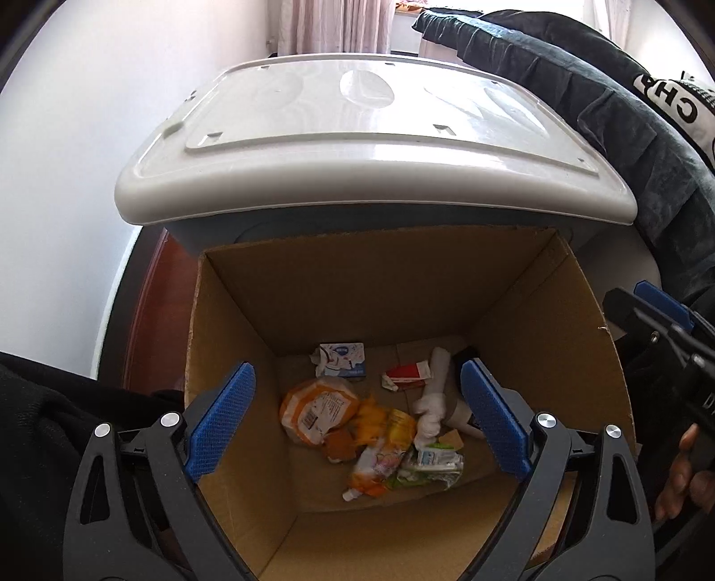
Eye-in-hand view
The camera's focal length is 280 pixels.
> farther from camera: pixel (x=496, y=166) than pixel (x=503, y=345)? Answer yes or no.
No
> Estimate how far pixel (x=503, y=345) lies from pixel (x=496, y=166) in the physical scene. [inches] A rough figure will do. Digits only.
11
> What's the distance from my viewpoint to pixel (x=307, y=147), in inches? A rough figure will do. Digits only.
8
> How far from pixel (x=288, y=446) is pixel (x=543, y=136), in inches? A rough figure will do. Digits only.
23
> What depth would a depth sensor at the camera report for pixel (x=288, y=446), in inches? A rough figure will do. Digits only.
15
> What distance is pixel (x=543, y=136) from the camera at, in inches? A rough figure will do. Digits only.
11
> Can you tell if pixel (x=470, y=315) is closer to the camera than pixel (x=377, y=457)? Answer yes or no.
No
